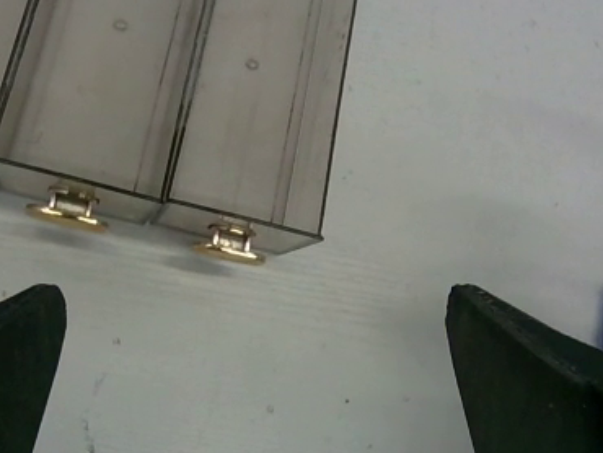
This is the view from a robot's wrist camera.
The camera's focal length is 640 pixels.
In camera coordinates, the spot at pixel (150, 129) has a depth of 0.353 m.
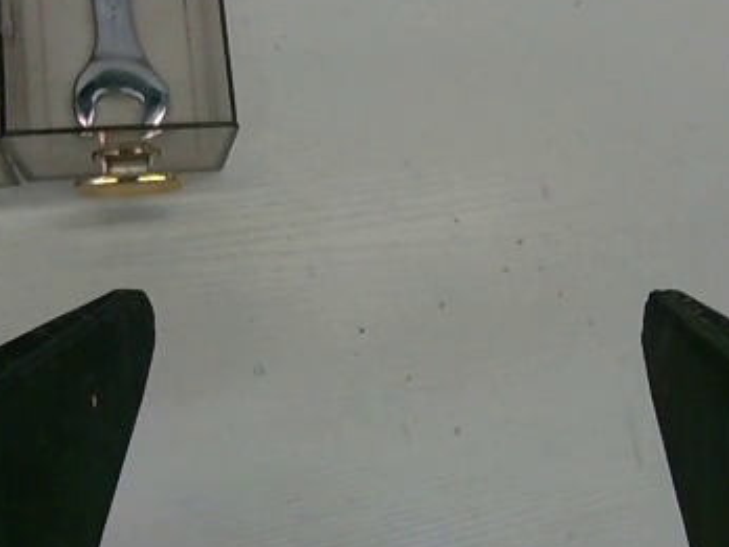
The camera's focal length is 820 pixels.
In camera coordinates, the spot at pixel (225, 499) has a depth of 0.337 m.
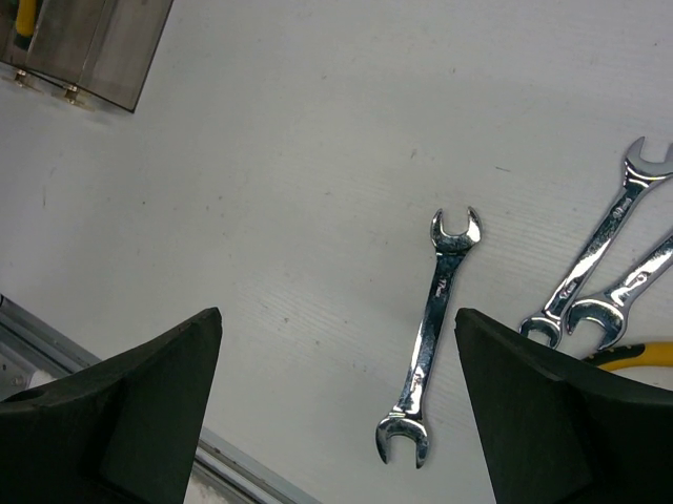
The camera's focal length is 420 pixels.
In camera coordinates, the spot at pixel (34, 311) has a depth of 0.433 m.
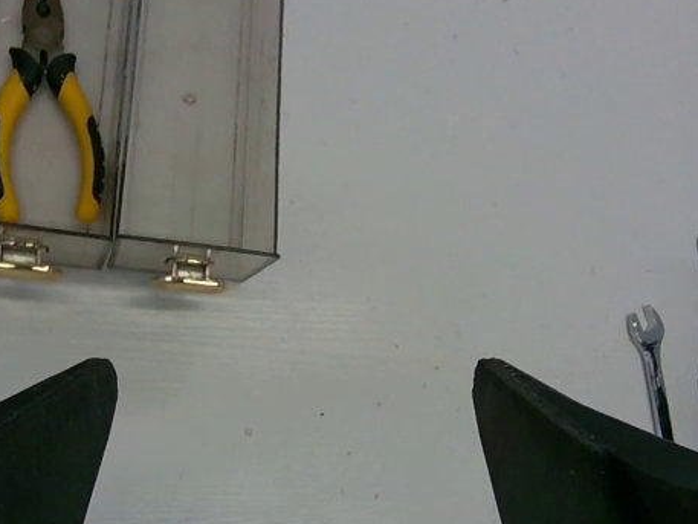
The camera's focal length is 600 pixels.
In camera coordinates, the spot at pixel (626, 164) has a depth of 0.520 m.
